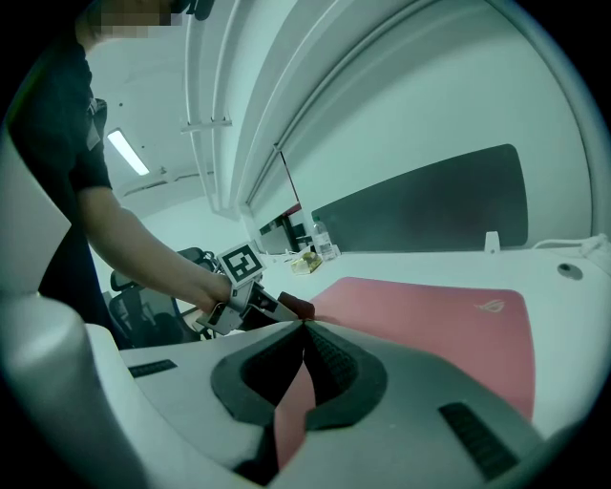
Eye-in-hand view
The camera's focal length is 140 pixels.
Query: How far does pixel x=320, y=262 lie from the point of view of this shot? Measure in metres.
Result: 0.678
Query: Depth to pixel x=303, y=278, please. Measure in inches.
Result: 22.7
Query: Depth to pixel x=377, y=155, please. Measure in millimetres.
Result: 590
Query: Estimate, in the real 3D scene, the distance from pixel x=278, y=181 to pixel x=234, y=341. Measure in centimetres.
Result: 157.0
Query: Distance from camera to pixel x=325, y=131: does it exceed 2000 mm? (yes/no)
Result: no
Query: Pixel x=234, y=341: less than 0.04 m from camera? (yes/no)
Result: no
